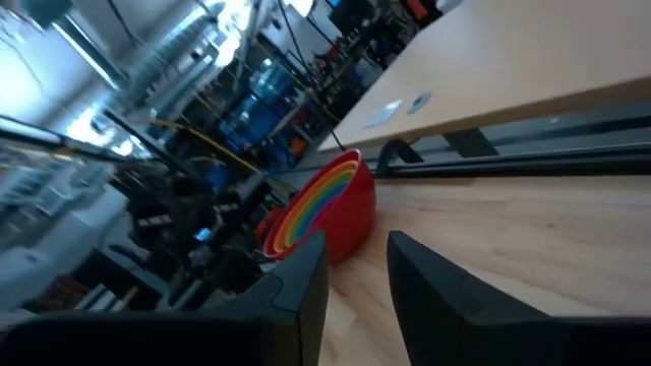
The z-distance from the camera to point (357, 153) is 0.619m.
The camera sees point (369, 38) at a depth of 3.683m.
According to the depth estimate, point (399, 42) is 3.679m from the camera.
